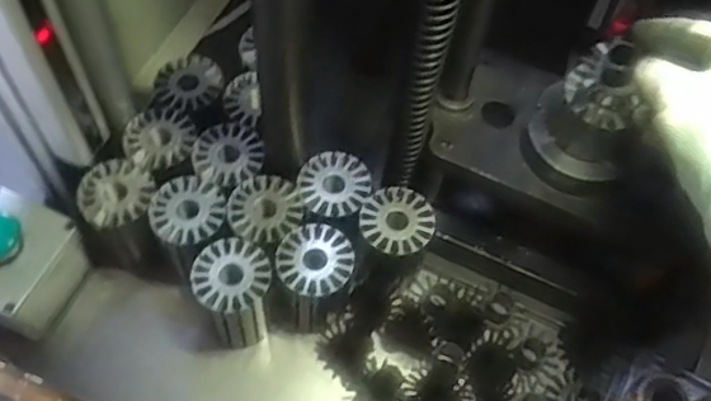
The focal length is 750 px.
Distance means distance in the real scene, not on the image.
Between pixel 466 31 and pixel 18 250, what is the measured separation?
0.34m

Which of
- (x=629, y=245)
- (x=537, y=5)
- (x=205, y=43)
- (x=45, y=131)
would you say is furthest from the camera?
(x=537, y=5)

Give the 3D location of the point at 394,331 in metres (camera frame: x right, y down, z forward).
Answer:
(0.030, 0.101, 0.579)

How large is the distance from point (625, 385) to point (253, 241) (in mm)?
277

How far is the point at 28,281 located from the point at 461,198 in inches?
13.02

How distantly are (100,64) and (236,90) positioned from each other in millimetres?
104

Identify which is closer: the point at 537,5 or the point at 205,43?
the point at 205,43

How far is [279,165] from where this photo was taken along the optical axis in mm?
544

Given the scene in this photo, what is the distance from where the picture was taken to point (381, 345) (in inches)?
22.39

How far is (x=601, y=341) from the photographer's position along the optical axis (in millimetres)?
576

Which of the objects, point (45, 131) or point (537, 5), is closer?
point (45, 131)

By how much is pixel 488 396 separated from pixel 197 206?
25.2cm

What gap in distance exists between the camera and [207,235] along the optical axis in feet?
1.72

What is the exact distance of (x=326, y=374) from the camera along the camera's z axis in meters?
0.56

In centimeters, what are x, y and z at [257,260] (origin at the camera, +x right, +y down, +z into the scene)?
(-6.8, 4.2, 51.6)

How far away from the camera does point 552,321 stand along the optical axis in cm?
58.6

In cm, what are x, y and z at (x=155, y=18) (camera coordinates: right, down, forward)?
(-18.3, -16.6, 68.5)

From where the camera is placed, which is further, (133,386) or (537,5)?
(537,5)

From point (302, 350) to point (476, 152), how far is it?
0.20 meters

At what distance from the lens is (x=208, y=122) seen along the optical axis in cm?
57.0

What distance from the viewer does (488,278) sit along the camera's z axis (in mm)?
608

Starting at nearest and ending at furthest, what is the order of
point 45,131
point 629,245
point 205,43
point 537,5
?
point 45,131, point 629,245, point 205,43, point 537,5

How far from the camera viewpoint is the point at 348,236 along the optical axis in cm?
52.8
